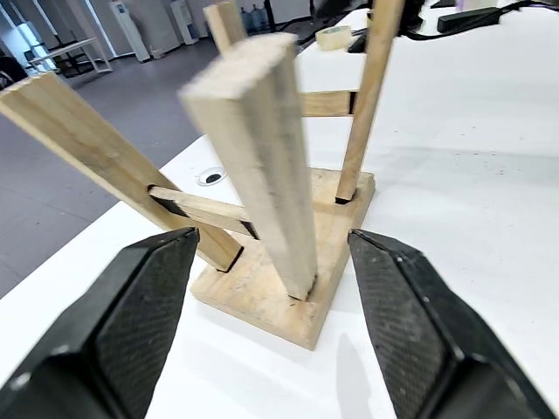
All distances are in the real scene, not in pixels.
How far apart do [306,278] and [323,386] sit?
88 mm

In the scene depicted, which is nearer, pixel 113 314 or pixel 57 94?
pixel 113 314

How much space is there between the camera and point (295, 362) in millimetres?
230

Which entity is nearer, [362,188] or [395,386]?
[395,386]

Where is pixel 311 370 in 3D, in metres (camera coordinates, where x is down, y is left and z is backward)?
(0.124, -0.027, -0.222)

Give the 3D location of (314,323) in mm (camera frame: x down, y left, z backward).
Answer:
(86, -30, -225)

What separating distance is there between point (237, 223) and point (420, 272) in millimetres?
116

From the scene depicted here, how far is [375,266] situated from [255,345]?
0.668 feet

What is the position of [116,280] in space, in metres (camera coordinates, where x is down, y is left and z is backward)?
(0.013, 0.037, -0.061)

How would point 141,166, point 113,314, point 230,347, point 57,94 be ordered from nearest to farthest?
point 113,314 → point 57,94 → point 141,166 → point 230,347

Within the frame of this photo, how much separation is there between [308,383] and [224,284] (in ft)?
0.388

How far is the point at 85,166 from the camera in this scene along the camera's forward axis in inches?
6.49

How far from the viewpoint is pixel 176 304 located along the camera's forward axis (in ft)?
0.276

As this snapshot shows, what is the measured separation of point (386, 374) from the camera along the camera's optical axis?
0.073 meters

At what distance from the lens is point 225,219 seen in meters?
0.166

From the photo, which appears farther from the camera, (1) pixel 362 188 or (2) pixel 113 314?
(1) pixel 362 188

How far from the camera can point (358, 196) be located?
0.988 feet

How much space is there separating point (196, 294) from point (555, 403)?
294 millimetres

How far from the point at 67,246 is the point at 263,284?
361 mm

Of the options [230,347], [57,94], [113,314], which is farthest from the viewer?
[230,347]

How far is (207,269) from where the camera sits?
0.945 feet

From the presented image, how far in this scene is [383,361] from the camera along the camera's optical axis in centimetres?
7.4

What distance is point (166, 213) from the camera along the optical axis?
0.701ft
